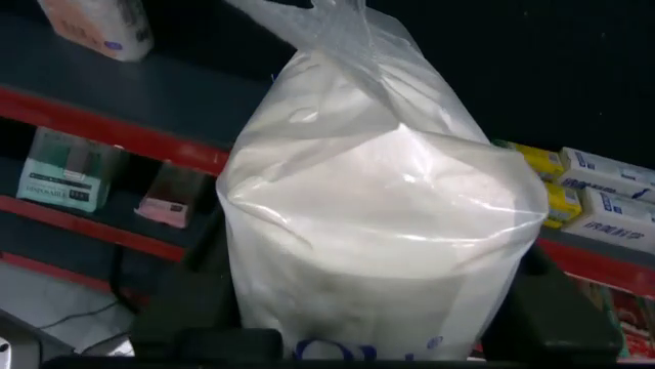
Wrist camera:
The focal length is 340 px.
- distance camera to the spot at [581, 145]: 57 centimetres.
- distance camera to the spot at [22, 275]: 125 centimetres.
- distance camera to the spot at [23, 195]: 81 centimetres.
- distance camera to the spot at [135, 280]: 117 centimetres.
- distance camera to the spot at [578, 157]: 44 centimetres.
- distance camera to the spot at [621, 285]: 43 centimetres.
